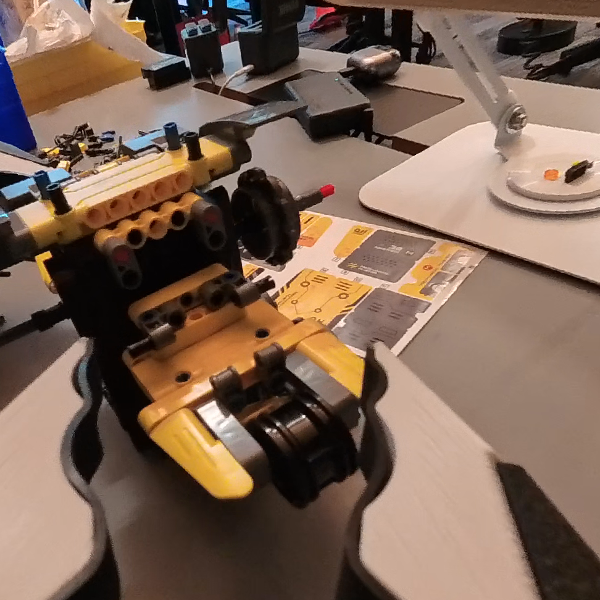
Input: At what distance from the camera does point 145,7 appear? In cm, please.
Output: 365.0 cm from the camera.
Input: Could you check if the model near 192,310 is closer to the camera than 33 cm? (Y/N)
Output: Y.
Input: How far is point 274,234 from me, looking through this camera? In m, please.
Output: About 0.177 m from the camera.
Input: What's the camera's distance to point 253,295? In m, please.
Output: It's 0.169 m away.
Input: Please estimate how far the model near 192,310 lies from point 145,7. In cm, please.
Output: Somewhere around 410.1 cm.
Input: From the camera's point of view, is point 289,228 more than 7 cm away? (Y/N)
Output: Y.
